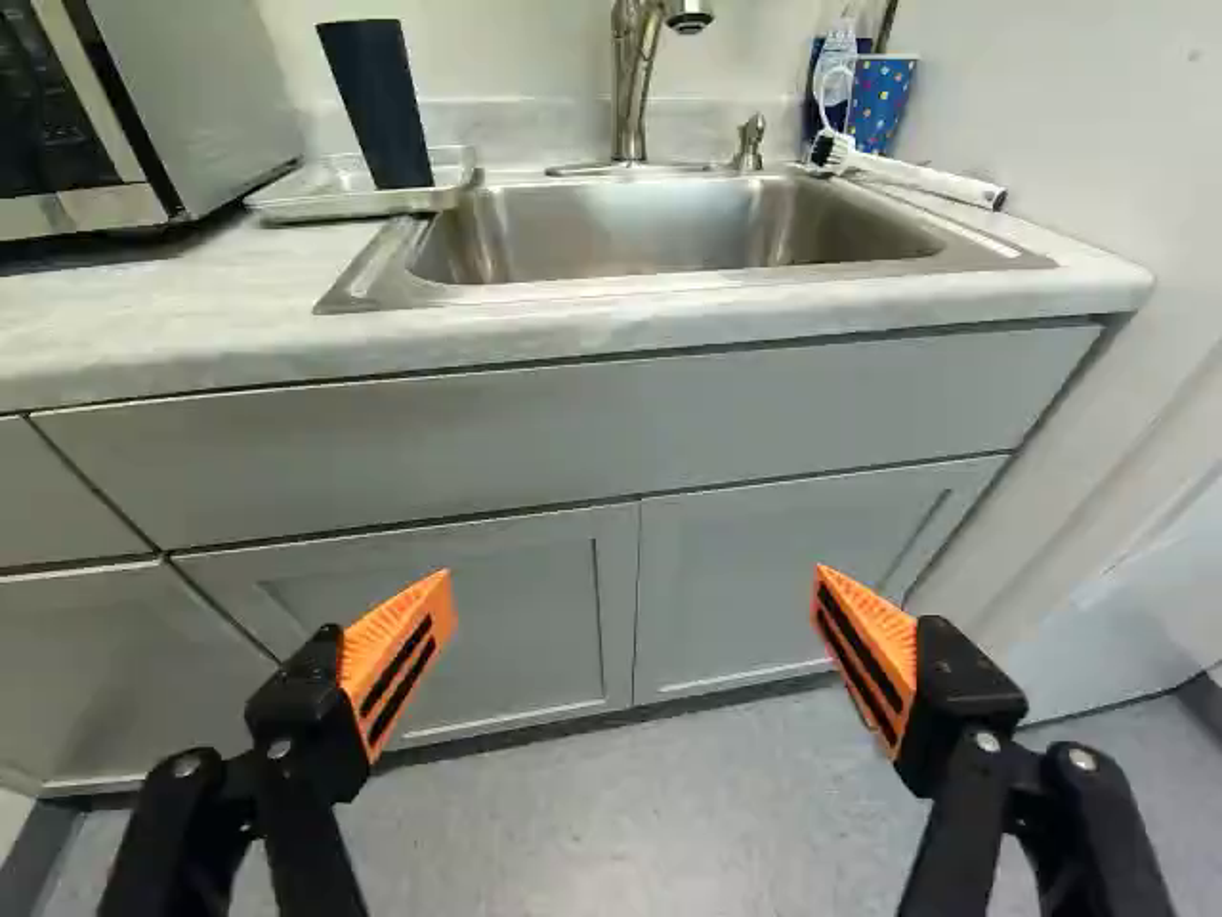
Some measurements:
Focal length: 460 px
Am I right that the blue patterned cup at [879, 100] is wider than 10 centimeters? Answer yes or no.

No.

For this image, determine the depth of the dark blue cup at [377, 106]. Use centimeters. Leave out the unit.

50.6

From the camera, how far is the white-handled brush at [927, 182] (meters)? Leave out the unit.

0.613

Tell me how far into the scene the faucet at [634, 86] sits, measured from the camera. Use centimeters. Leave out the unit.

62.4

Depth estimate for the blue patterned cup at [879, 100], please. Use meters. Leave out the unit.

0.653

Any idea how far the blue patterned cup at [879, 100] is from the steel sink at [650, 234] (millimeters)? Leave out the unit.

374

